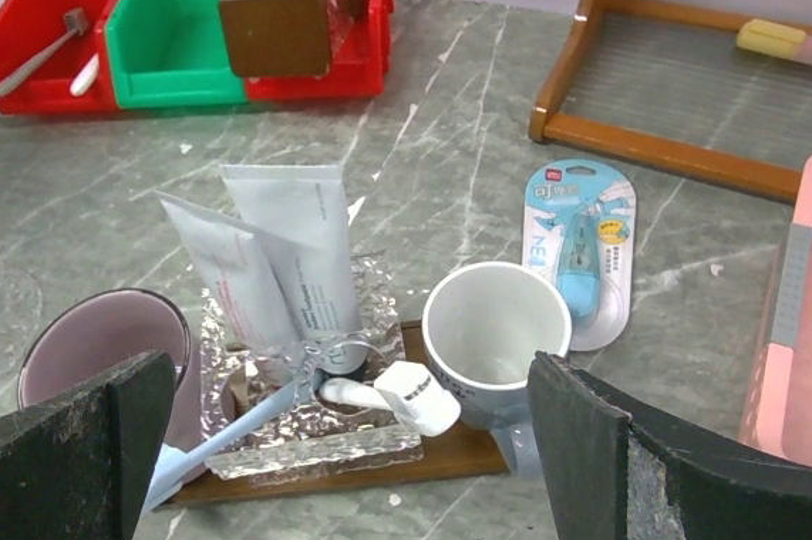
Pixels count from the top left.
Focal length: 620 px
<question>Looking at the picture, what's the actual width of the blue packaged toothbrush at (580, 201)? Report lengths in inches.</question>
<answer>2.9</answer>
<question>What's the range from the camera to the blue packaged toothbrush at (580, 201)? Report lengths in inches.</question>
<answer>18.1</answer>
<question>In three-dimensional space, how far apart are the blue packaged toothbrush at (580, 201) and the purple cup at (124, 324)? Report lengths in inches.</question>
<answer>12.9</answer>
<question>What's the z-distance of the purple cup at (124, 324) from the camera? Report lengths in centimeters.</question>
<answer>34.3</answer>
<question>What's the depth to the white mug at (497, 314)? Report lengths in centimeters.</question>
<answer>32.5</answer>
